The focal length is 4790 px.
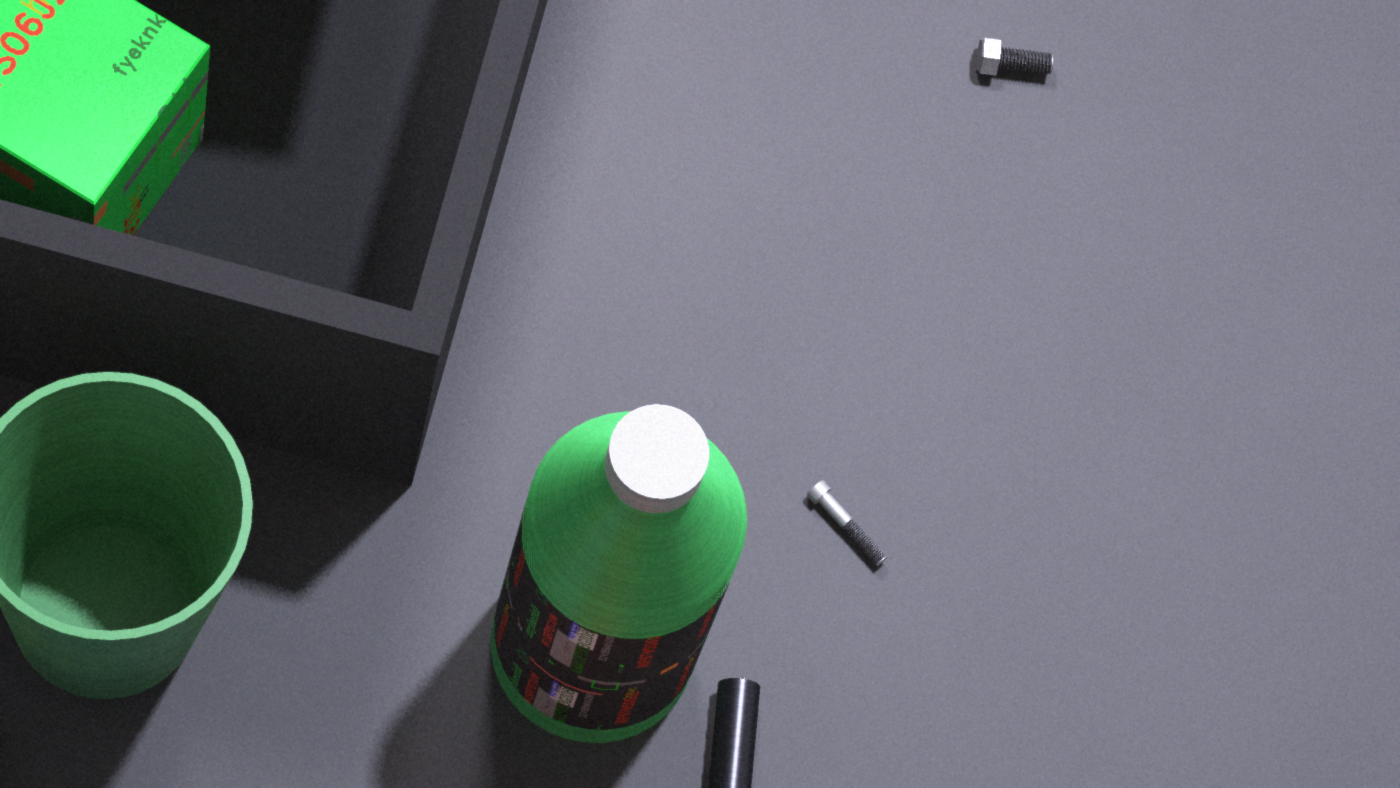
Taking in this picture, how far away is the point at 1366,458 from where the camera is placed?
1667 millimetres

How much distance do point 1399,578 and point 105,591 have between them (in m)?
0.443

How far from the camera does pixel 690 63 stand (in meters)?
1.688

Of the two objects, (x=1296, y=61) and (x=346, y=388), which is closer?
(x=346, y=388)

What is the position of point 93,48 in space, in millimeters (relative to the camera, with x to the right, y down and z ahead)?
(-199, -113, 1574)

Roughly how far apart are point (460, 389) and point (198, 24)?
161 mm

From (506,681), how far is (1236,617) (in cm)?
25.4

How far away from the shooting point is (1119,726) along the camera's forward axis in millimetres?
1619

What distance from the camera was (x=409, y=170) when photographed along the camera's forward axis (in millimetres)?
1656

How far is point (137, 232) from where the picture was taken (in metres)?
1.635

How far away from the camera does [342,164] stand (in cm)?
165.4

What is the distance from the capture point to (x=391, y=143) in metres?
1.659

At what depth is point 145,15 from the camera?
1.581m

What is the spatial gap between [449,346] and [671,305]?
0.274 feet

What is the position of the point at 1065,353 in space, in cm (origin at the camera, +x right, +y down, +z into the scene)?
(12.7, -1.4, 166.6)

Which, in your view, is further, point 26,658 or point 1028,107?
point 1028,107
